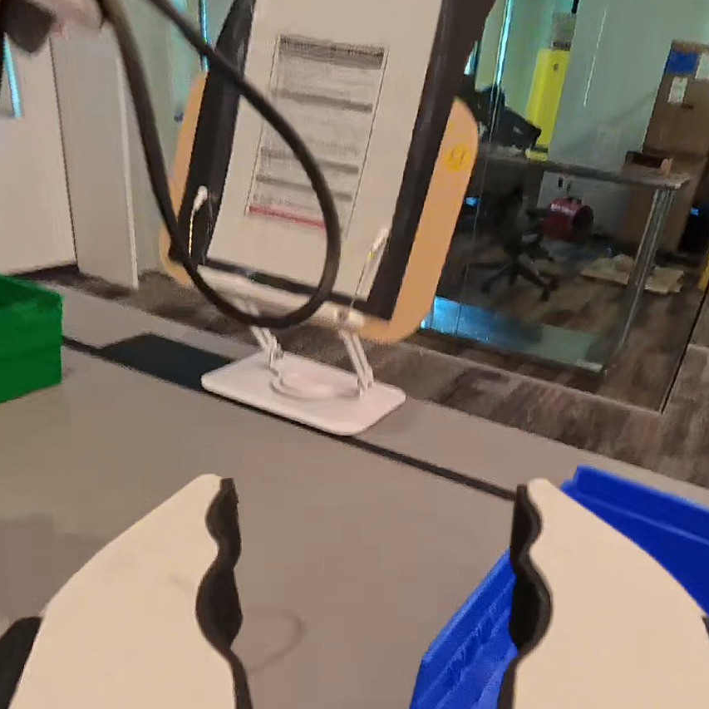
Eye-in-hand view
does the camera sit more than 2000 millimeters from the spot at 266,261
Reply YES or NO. NO
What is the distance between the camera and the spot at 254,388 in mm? 847
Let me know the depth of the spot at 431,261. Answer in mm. 695
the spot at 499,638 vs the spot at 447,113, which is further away spot at 447,113
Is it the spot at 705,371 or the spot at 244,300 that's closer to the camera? spot at 244,300
